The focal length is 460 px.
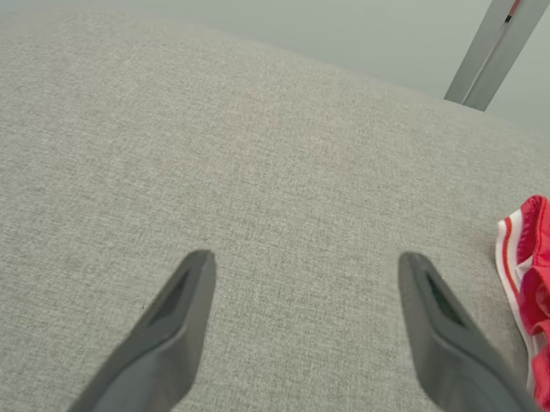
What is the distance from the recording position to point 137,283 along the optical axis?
20.8 cm

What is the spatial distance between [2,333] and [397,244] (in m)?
0.199

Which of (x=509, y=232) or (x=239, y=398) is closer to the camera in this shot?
(x=239, y=398)

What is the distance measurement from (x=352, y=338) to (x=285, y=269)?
0.048m

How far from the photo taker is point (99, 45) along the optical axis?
37.4 centimetres

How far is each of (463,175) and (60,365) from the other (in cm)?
28.6

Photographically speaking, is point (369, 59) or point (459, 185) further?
point (369, 59)

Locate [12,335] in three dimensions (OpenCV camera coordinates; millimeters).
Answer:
(-106, 52, 182)

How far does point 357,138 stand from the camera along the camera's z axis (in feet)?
1.105

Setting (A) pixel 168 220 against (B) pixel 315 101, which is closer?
(A) pixel 168 220

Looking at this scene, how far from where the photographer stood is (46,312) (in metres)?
0.191

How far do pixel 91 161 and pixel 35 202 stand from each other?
0.135 ft

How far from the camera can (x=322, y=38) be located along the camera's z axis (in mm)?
743

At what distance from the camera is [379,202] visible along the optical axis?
284mm

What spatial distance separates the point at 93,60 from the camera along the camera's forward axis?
351 mm

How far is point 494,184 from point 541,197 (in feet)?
0.260

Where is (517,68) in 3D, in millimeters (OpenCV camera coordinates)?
(383, -218, 711)

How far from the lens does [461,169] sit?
33.6 cm

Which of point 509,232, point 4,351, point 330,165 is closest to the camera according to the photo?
point 4,351

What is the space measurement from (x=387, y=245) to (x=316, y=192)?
0.055 meters

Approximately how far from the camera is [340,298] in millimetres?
223

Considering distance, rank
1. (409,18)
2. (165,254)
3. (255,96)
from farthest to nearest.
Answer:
(409,18), (255,96), (165,254)

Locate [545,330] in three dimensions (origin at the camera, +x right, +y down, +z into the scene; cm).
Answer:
(12.3, 5.6, 19.5)
